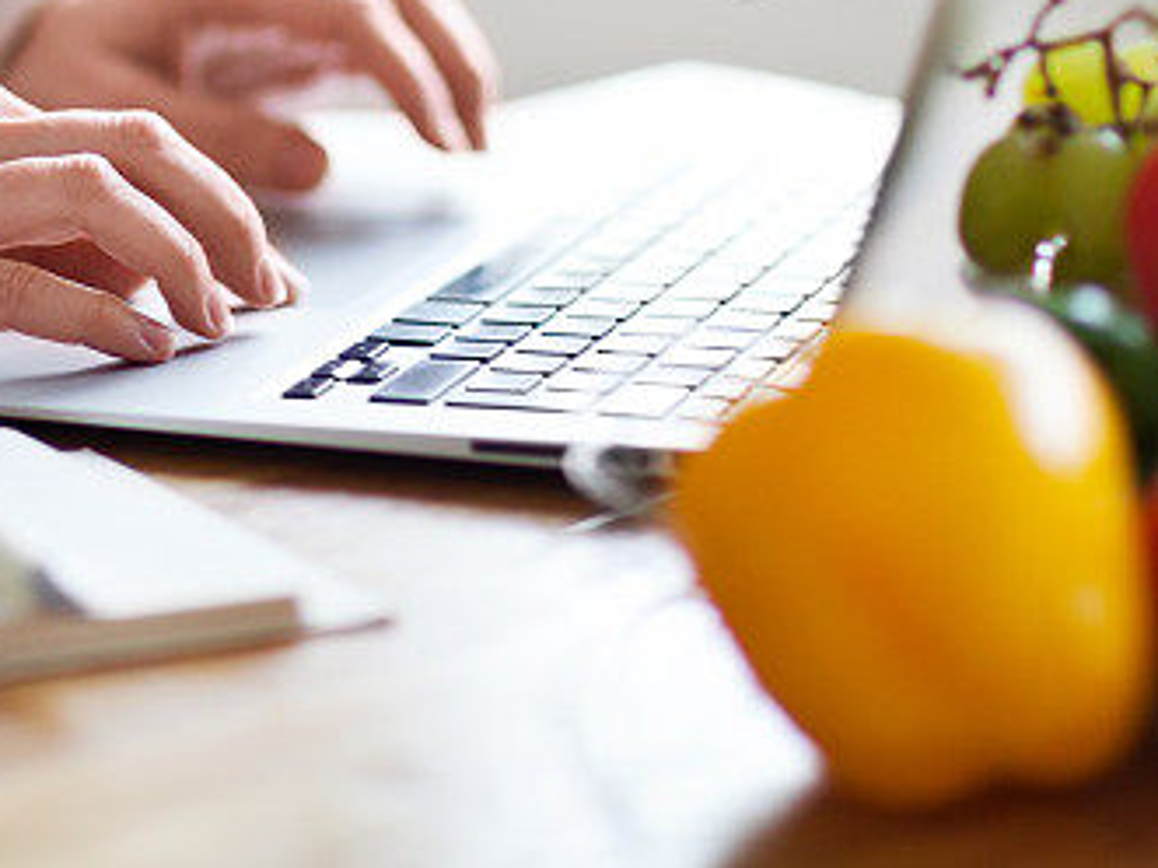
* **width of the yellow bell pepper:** 3.4 inches
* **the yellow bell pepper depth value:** 32.3 inches
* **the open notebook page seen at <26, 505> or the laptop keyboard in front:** The open notebook page
